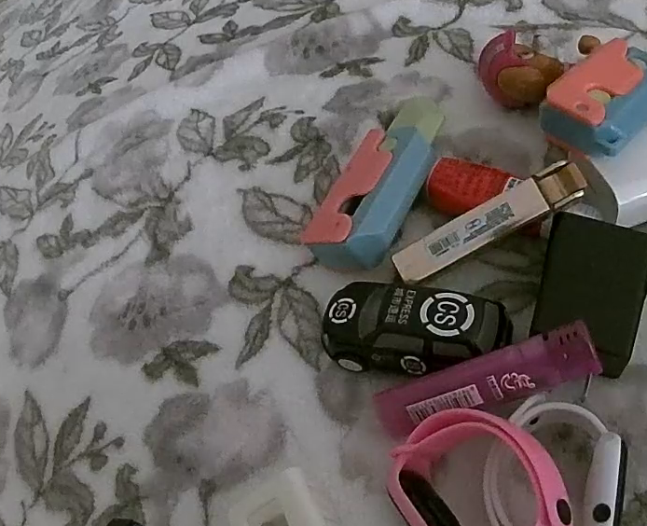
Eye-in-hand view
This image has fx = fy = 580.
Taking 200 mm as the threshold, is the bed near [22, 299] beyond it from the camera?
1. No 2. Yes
2
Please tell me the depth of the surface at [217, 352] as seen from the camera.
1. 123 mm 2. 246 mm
2
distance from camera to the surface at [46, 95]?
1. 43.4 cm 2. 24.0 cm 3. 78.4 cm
1
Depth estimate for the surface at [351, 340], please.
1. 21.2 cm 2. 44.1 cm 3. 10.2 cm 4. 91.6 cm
1
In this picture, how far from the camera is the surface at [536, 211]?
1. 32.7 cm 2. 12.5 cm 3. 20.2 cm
3
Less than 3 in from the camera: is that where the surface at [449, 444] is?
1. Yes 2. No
2
